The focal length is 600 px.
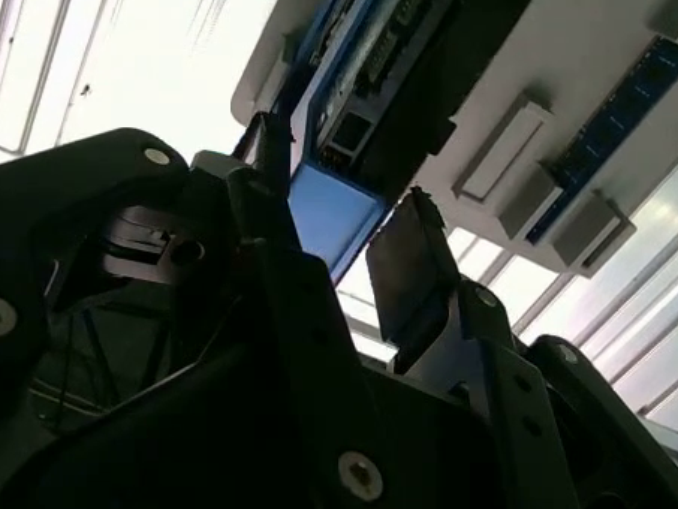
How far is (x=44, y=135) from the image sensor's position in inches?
11.26

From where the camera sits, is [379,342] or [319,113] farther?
[379,342]

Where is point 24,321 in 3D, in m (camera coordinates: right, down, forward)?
(-0.035, 0.007, 0.063)

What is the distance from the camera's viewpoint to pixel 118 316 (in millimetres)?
1343

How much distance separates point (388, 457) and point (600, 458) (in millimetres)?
50

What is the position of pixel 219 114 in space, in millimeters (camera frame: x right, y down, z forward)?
(-59, -69, 285)

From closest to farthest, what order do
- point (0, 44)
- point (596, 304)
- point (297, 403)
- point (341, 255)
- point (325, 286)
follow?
1. point (297, 403)
2. point (325, 286)
3. point (341, 255)
4. point (0, 44)
5. point (596, 304)

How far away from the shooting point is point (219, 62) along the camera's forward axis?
10.65 inches

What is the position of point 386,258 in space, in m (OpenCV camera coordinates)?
(0.012, 0.001, 0.149)

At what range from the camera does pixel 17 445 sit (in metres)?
0.061

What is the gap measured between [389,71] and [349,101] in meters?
0.010

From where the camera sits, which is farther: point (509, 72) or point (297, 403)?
point (509, 72)

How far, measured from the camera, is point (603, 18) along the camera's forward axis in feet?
0.854

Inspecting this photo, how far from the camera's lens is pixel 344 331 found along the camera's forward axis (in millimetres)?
84

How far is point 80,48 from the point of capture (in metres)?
0.264

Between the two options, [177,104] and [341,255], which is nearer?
[341,255]

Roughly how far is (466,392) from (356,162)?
0.056 meters

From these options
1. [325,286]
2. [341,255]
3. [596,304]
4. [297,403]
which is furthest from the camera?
[596,304]

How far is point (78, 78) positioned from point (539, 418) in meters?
0.261

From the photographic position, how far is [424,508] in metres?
0.074

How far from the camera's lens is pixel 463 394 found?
10.0 centimetres

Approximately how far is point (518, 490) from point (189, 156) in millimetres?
254
